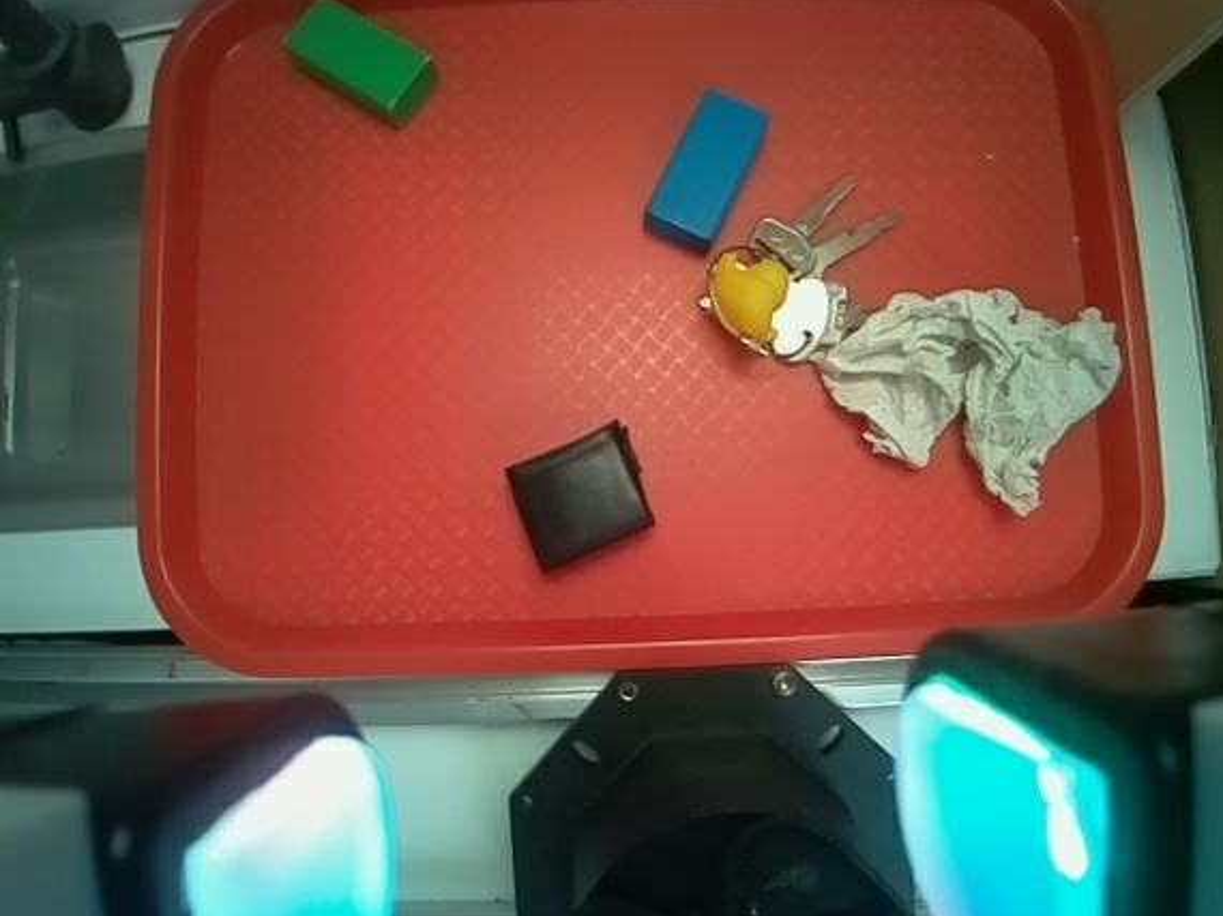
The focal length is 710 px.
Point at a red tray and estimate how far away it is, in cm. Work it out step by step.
Location: (325, 606)
Edge pixels: (142, 319), (1142, 319)
Apparent span = 1142 − 142 = 1000 px
Actual span ≈ 40.5 cm
Distance = focal length × actual span ÷ apparent span = 710 × 40.5 ÷ 1000 = 28.8 cm
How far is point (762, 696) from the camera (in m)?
0.27
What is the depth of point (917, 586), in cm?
28.3
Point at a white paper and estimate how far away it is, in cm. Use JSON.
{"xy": [979, 380], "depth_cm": 26.9}
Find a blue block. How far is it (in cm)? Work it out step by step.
Location: (709, 170)
Edge pixels: (672, 242), (742, 102)
Apparent span = √((742 − 672)² + (242 − 102)²) = 157 px
Actual span ≈ 6.5 cm
Distance = focal length × actual span ÷ apparent span = 710 × 6.5 ÷ 157 = 29.4 cm
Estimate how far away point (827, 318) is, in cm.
28.2
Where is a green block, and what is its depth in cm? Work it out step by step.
Location: (359, 58)
Edge pixels: (340, 94), (382, 26)
Apparent span = √((382 − 340)² + (94 − 26)²) = 80 px
Actual span ≈ 3.3 cm
Distance = focal length × actual span ÷ apparent span = 710 × 3.3 ÷ 80 = 29.3 cm
